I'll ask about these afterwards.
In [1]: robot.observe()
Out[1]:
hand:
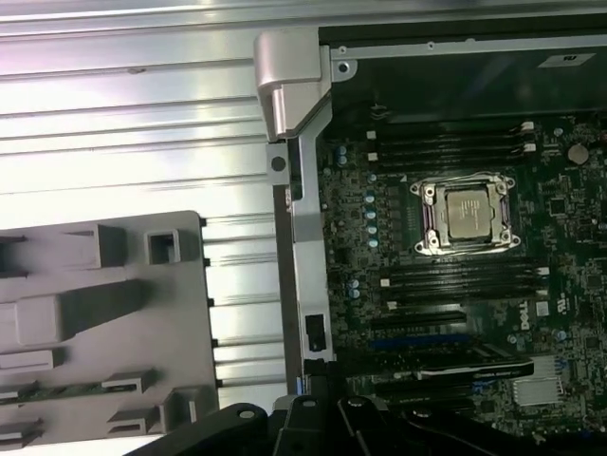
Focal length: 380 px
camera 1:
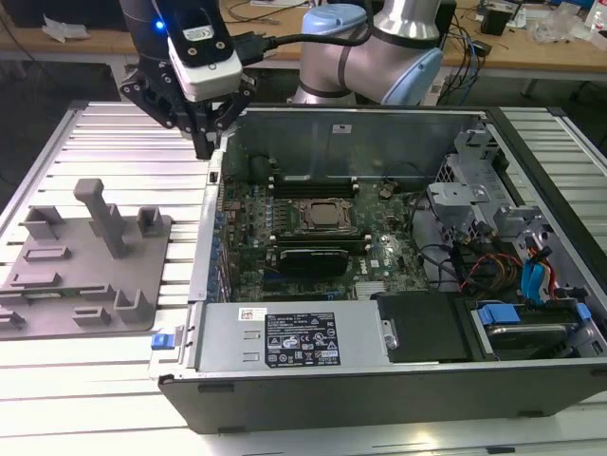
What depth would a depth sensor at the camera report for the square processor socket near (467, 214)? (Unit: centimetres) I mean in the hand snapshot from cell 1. 35.0 cm
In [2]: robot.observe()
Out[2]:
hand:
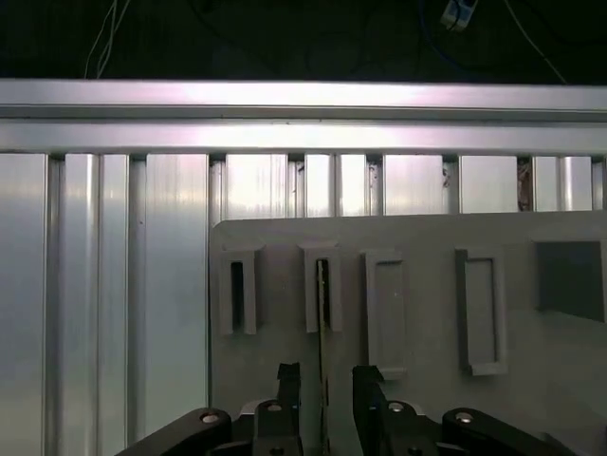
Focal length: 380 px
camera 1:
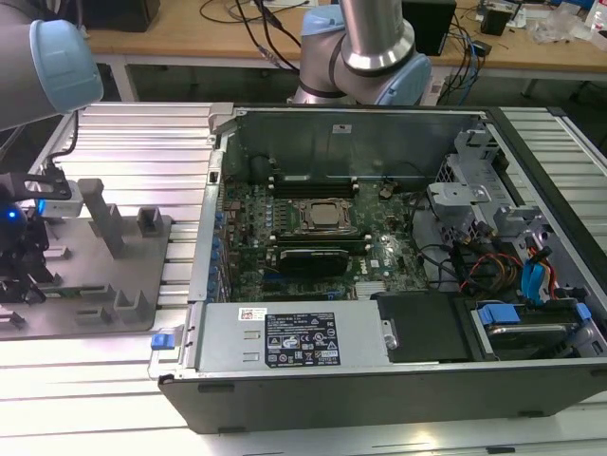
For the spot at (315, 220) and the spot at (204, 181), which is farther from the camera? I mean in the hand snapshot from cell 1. the spot at (204, 181)
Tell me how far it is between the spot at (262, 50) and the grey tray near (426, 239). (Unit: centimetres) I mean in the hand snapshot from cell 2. 100.7 cm
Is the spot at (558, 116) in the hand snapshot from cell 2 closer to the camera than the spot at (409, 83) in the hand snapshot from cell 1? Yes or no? yes
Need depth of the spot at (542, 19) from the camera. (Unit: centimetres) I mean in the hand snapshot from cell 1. 21.3 cm
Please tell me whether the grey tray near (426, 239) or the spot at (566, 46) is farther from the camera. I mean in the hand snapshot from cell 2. the spot at (566, 46)
